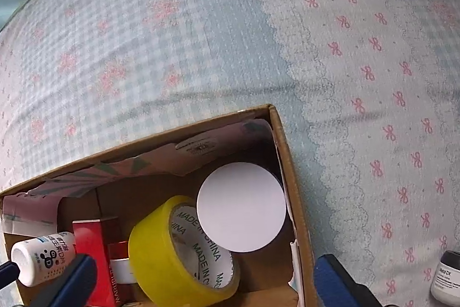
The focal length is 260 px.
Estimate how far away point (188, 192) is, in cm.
25.6
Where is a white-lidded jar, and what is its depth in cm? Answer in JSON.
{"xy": [241, 208], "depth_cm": 18.7}
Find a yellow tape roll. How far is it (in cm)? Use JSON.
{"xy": [170, 254], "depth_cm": 16.9}
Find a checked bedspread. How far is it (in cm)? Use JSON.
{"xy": [162, 45], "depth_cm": 26.2}
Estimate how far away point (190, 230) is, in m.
0.246
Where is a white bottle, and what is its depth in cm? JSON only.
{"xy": [41, 258], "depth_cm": 21.6}
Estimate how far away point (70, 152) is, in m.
0.314
